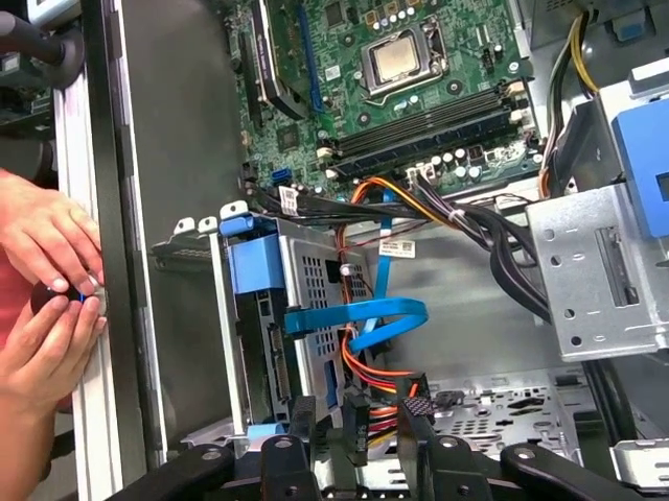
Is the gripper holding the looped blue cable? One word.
No
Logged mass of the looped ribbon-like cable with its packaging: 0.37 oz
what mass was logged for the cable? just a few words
0.37 oz
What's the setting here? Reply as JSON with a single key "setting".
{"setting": "inside an open desktop computer case"}
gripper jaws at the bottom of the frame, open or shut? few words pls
At least partly open
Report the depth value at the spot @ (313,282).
Roughly 24.7 centimeters.
